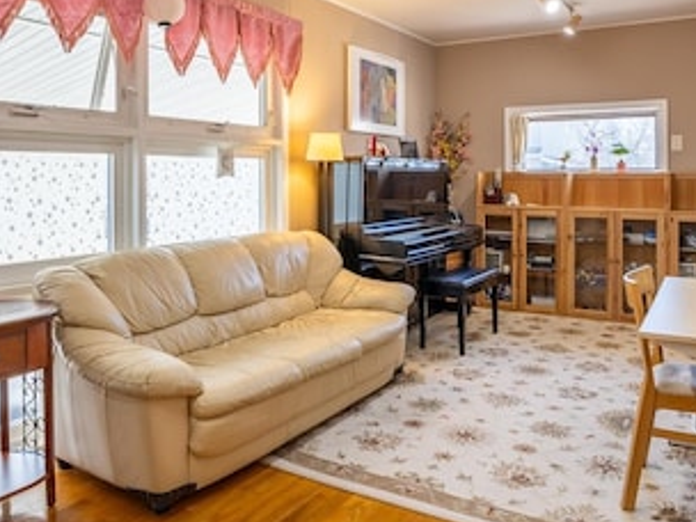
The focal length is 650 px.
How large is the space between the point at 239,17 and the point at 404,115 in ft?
7.78

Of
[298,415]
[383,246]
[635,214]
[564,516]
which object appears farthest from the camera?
[635,214]

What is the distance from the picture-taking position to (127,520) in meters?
2.47

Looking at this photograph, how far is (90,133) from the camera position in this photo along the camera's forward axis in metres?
3.05

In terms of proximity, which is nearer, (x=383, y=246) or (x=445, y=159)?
(x=383, y=246)

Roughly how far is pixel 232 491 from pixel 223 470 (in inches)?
3.7

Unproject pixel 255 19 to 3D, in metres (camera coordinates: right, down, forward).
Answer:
(-0.58, -1.50, 3.80)

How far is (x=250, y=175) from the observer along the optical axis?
414 centimetres

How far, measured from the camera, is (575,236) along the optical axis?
5639 millimetres

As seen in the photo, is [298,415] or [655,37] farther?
[655,37]

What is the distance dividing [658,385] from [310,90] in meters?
2.93

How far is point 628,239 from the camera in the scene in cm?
554

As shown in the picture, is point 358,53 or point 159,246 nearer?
point 159,246

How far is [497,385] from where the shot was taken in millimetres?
3892

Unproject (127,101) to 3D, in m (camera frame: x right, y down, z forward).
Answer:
(-1.14, -0.82, 3.19)

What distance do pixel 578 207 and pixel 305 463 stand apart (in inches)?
147

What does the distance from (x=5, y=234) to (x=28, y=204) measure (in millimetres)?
166

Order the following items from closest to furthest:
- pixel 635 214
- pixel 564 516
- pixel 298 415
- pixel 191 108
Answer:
pixel 564 516 < pixel 298 415 < pixel 191 108 < pixel 635 214

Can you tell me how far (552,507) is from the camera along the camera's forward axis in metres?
2.57

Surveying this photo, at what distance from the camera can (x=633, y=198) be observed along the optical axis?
5.53m

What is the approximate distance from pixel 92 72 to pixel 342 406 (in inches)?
81.7

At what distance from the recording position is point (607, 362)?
436 centimetres

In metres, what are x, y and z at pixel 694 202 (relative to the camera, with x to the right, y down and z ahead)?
(2.83, -0.51, 5.39)
